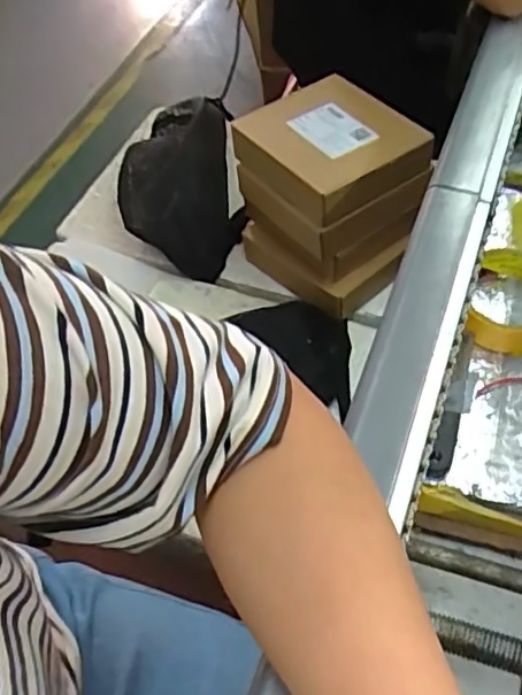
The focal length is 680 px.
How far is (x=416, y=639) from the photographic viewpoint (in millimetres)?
260

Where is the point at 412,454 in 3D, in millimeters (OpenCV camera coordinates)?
(86, 61, 377)

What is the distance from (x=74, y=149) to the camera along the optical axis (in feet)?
5.533

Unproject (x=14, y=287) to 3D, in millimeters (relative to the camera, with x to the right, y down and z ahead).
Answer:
(-80, -19, 232)

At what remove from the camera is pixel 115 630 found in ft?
1.604

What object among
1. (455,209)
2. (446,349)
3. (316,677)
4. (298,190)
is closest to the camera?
(316,677)

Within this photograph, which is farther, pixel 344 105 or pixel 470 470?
pixel 344 105

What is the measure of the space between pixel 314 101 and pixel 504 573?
0.528m

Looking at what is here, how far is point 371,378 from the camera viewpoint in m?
0.406

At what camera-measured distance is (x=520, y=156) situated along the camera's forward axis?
699 mm

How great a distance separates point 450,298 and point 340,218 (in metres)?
0.245

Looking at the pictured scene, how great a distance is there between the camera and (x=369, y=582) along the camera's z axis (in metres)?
0.272

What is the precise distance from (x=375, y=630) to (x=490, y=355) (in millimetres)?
317

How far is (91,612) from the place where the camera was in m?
0.494

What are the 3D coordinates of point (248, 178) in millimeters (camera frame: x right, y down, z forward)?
(-11, -175, 716)

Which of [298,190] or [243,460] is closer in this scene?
[243,460]

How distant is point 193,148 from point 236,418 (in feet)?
1.723

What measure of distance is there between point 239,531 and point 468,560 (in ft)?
0.599

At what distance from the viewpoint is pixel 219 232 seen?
0.829 meters

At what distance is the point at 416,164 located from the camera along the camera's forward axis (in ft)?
2.203

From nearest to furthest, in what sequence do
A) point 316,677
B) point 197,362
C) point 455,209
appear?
point 316,677 → point 197,362 → point 455,209

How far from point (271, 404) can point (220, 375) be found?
28 millimetres

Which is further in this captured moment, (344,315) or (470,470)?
(344,315)
